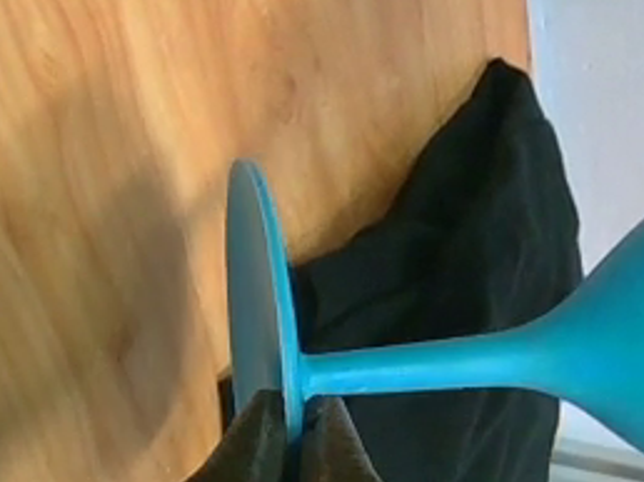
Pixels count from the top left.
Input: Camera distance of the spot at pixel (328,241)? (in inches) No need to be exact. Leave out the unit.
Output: 11
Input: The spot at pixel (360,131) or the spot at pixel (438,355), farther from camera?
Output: spot at pixel (360,131)
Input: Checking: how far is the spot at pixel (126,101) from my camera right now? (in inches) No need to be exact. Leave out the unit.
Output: 7
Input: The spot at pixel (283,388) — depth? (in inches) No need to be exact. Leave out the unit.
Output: 6
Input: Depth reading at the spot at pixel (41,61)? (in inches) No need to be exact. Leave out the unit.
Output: 7
